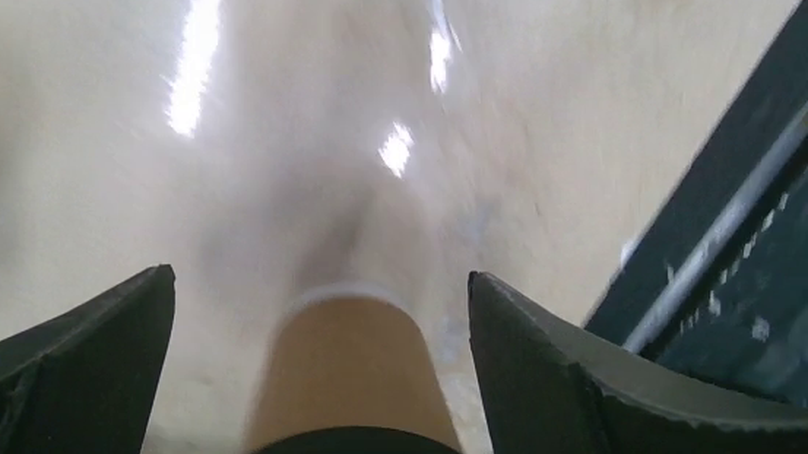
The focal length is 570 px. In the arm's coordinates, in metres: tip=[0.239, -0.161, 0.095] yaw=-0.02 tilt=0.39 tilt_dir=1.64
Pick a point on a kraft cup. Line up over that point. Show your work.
Kraft cup: at (348, 355)
Going straight down, the gripper lands at: (332, 163)
Error right in the image: about 0.008 m
Error up in the image: about -0.050 m
Image right, in the arm's axes = (cos(yaw), sin(yaw)) = (cos(-0.02), sin(-0.02)) = (1.000, -0.020)
Image up, in the arm's axes = (-sin(yaw), cos(yaw)) = (0.020, 1.000)
Move = error right * image right + error up * image up = 0.008 * (1.000, -0.020) + (-0.050) * (0.020, 1.000) = (0.007, -0.050) m
Target = tip + move = (0.239, -0.161) + (0.007, -0.050) = (0.246, -0.211) m
Distance to move = sqrt(0.007^2 + (-0.050)^2) = 0.050 m
Lined up already (within 0.02 m)? 0.050 >= 0.02, so no
